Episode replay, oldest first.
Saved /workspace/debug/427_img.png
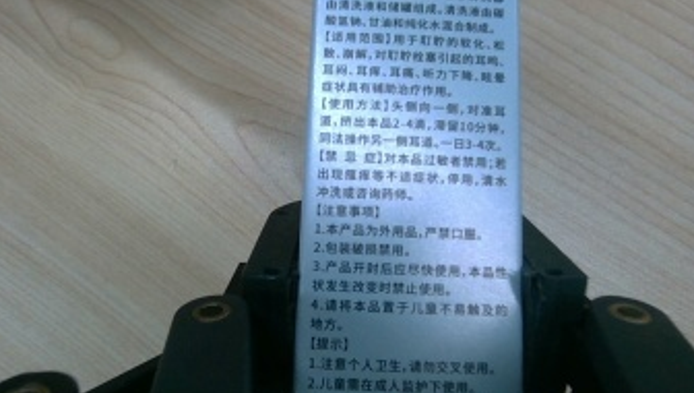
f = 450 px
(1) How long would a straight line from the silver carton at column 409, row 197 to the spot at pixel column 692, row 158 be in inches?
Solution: 5.6 in
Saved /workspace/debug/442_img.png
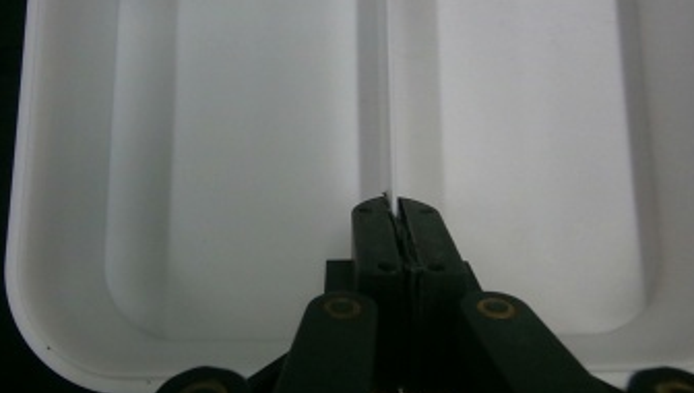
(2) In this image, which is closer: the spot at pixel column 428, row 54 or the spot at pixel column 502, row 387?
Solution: the spot at pixel column 502, row 387
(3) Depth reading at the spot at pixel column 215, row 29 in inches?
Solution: 7.5 in
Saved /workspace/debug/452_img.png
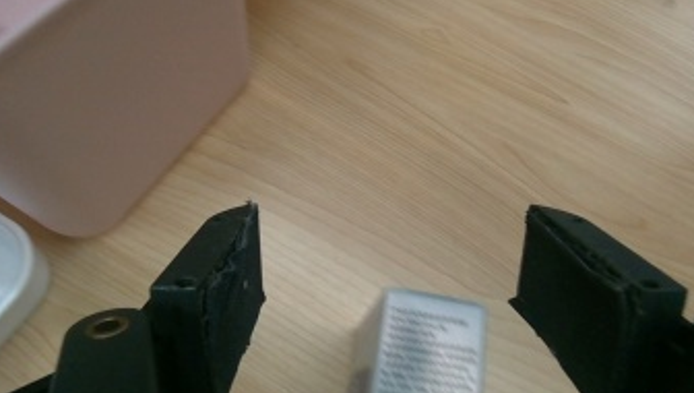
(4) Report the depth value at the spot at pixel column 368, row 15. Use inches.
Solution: 12.6 in
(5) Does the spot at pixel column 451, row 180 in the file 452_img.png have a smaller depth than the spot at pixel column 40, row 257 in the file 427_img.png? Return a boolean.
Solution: false
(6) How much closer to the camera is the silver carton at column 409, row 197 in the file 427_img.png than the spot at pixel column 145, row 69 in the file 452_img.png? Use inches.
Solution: 4.6 in
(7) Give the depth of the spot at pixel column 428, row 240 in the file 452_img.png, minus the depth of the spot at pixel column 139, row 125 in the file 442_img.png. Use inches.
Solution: 2.5 in
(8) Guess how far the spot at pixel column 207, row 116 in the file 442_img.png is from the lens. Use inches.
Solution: 7.4 in
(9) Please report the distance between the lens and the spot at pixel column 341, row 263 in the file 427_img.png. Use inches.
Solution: 2.8 in
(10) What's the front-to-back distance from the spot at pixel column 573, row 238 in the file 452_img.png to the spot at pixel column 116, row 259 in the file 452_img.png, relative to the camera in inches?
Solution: 5.8 in
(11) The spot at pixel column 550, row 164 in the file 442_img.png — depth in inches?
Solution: 7.1 in
